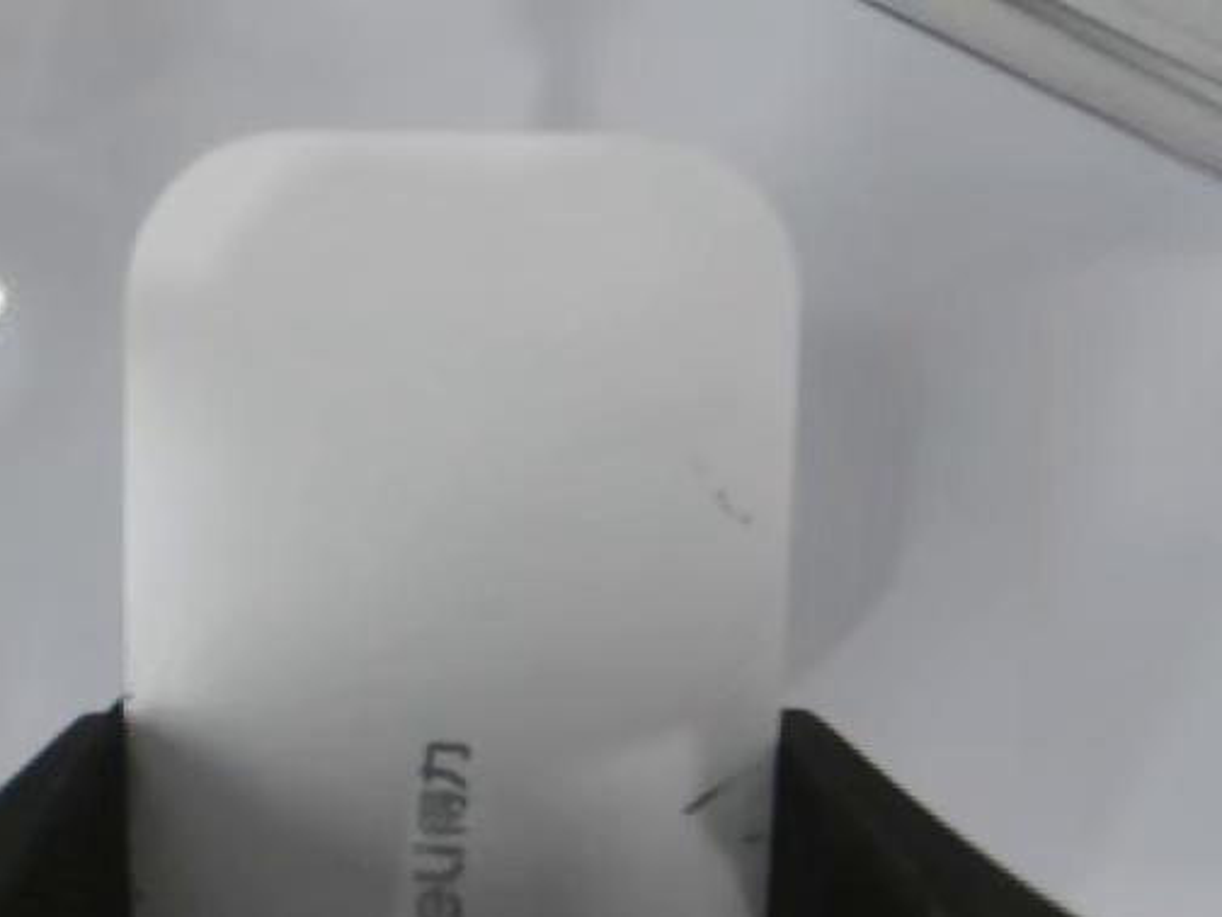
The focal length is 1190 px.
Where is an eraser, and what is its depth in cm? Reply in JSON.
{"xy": [459, 559], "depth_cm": 10.4}
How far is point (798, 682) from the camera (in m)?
0.204
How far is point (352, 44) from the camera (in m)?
0.204
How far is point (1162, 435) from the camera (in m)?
0.193
